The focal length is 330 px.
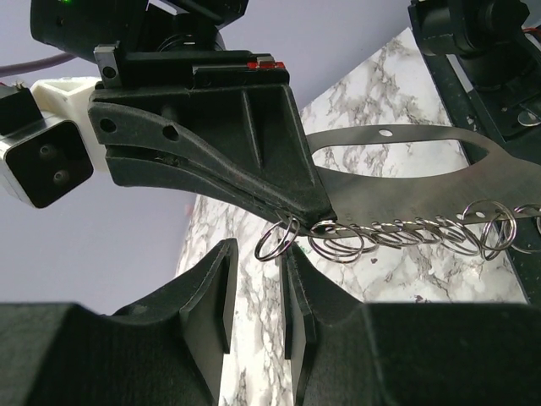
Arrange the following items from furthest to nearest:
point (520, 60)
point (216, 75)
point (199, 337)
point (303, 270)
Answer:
point (520, 60), point (216, 75), point (303, 270), point (199, 337)

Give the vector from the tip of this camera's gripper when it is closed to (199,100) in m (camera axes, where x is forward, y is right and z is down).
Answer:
(0.018, -0.031, -0.073)

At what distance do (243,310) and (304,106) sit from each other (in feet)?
1.639

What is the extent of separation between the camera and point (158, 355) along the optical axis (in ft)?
0.170

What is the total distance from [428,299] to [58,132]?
1.168 feet

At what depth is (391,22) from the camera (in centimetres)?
64.7

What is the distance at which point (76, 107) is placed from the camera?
0.178 metres

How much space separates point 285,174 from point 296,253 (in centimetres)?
3.9

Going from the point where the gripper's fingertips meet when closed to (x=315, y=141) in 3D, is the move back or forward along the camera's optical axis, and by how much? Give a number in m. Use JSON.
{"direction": "forward", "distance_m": 0.037}

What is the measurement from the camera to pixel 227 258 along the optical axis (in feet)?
0.392

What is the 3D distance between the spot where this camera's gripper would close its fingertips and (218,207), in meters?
0.724

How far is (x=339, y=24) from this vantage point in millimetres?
658

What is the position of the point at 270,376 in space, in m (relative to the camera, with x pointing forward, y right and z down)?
(0.456, -0.005, 0.234)

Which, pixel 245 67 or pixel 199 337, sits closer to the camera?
pixel 199 337

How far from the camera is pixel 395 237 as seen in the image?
14.0 centimetres

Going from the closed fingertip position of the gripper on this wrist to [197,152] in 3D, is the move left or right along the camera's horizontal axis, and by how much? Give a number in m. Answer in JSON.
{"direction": "left", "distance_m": 0.028}

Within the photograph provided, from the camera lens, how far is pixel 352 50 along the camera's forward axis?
693 mm

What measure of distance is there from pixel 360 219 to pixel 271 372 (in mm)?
390

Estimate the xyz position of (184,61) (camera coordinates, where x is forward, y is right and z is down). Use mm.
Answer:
(171, -46, -75)

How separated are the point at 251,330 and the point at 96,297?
1.287 feet

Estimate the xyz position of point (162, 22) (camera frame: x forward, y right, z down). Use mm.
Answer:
(229, -77, -129)

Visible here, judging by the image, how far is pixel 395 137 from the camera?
0.194 metres

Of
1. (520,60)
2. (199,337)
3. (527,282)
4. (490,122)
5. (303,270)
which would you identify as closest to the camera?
(199,337)

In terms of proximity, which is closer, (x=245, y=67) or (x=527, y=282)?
(x=245, y=67)

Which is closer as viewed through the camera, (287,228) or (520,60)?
(287,228)

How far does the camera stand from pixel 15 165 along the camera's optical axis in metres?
0.166
